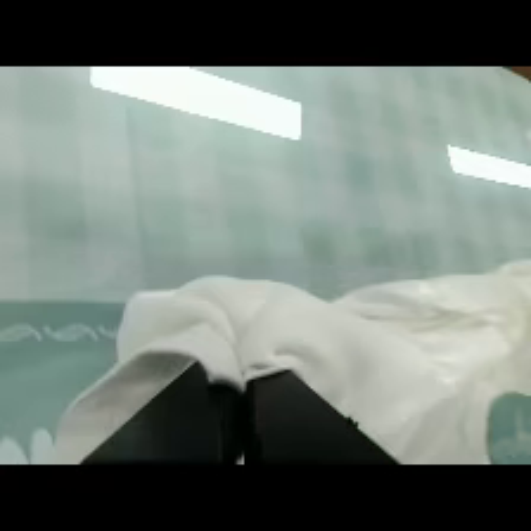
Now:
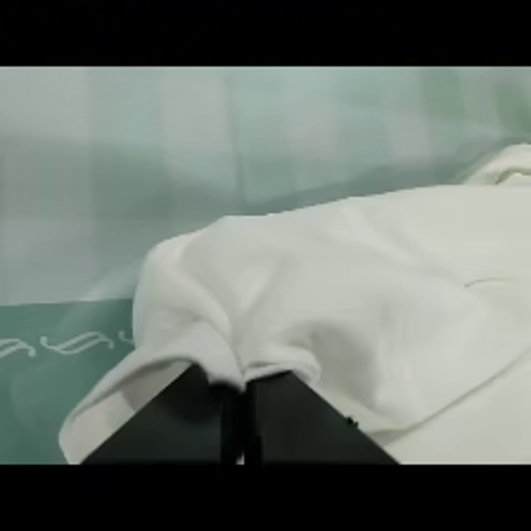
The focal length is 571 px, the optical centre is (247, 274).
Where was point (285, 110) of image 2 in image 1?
[178, 163]
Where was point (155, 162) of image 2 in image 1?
[73, 195]
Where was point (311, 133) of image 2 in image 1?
[198, 182]
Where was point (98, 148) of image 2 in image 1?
[28, 182]
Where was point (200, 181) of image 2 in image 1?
[108, 211]
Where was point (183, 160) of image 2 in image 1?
[95, 195]
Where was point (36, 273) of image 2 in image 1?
out of view
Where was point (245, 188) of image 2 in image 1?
[144, 219]
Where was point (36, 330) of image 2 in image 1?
out of view
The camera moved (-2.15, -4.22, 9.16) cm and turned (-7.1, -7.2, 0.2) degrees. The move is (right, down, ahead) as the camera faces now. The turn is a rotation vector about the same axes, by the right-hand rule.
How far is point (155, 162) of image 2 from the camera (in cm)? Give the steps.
Same point in image 1: (73, 195)
Lens distortion: small
Without the rotation = (73, 195) rotated by (7.1, 7.2, -0.2) degrees = (145, 125)
Shift in y = 125 - 162 = -37 px
Pixels from centre = 125 - 274 = -149 px
Depth = (focal length * move down - pixels from centre * move ahead) / shift = (571 * (-4.22) - (-149) * 9.16) / (-37) = (-2409.62 - (-1364.84)) / (-37) = -1044.78 / (-37) = 28.2 cm
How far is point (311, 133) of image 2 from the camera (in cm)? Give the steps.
Same point in image 1: (198, 182)
Lens distortion: small
Without the rotation = (198, 182) rotated by (7.1, 7.2, -0.2) degrees = (269, 108)
Shift in x = 269 - 311 = -42 px
Pixels from centre = 269 - 247 = 22 px
Depth = (focal length * move right - pixels from centre * move ahead) / shift = (571 * (-2.15) - 22 * 9.16) / (-42) = (-1227.65 - 201.52) / (-42) = -1429.17 / (-42) = 34.0 cm
